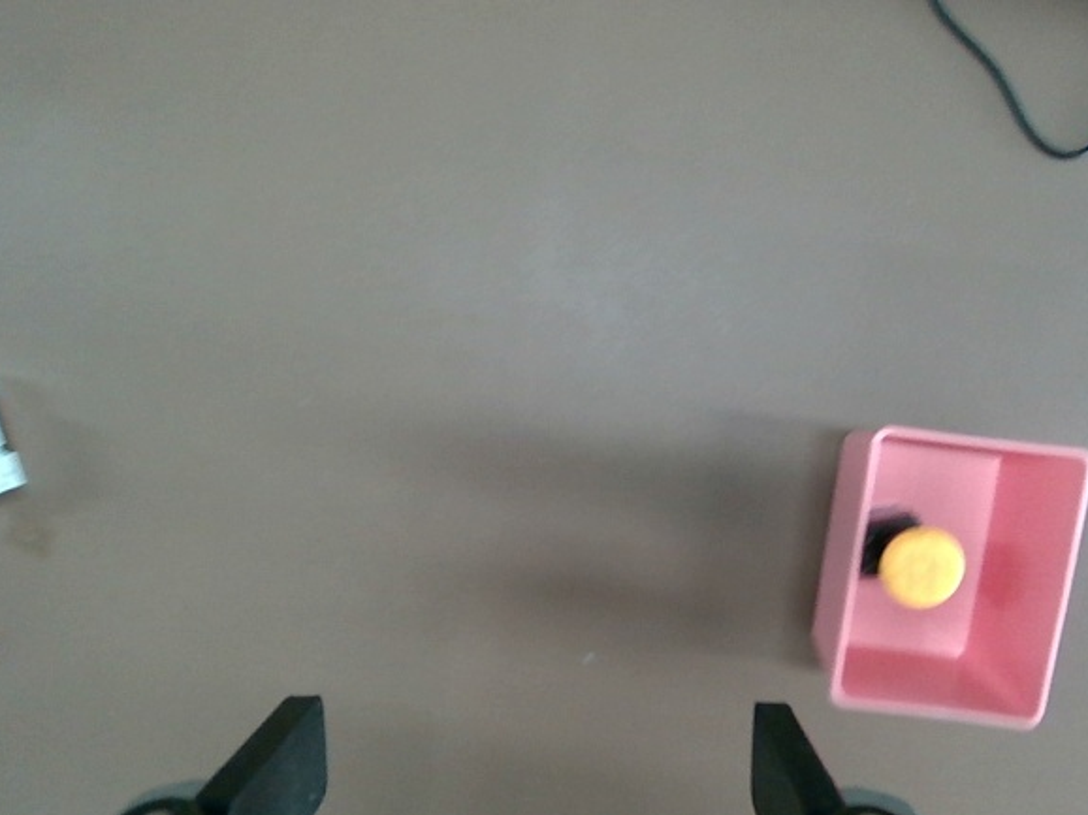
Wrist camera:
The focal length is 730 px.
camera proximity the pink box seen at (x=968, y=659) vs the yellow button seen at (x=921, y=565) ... The yellow button.
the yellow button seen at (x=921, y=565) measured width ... 4.0 centimetres.
